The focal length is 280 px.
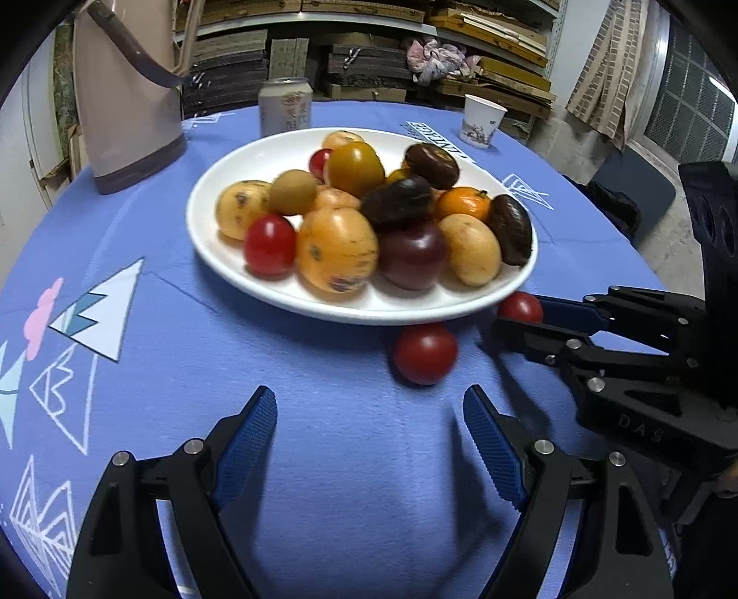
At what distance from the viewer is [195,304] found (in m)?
0.15

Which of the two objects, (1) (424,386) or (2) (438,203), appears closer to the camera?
(1) (424,386)

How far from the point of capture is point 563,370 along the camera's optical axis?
0.10 metres

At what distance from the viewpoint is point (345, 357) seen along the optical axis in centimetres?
14.2

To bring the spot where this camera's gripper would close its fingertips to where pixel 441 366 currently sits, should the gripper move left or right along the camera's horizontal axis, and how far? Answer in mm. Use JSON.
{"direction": "right", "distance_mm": 32}

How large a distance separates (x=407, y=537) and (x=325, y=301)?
0.12 m

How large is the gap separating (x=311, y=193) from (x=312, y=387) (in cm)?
9.9

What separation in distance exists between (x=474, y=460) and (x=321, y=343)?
0.10m

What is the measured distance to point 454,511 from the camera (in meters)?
0.10

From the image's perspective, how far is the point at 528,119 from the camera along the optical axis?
1.16 meters

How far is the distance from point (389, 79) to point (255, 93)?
60.6cm

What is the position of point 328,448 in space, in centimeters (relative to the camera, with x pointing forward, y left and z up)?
(11.4, 1.8, -5.9)

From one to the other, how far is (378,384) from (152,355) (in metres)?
0.13

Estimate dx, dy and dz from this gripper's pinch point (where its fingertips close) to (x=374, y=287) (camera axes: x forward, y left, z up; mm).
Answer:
(28, -2, 49)

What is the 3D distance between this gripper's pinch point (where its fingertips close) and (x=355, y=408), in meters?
0.01

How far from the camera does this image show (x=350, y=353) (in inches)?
5.67

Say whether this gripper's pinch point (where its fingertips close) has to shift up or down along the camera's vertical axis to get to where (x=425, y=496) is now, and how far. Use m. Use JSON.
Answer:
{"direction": "down", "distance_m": 0.045}

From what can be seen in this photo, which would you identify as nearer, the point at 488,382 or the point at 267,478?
the point at 267,478

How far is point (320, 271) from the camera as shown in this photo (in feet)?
0.43

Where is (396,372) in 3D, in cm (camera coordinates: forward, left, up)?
(14.0, -1.3, -3.0)

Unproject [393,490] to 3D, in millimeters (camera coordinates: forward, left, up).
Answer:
(105, -10, -76)

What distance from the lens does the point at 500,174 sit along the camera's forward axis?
323 millimetres

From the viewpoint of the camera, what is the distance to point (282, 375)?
0.13 m

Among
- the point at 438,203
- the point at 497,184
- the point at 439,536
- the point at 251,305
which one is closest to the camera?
the point at 439,536

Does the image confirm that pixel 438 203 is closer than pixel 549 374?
No

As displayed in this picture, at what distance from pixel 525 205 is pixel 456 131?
258 mm

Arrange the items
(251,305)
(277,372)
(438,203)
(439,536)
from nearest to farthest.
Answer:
(439,536) < (277,372) < (251,305) < (438,203)
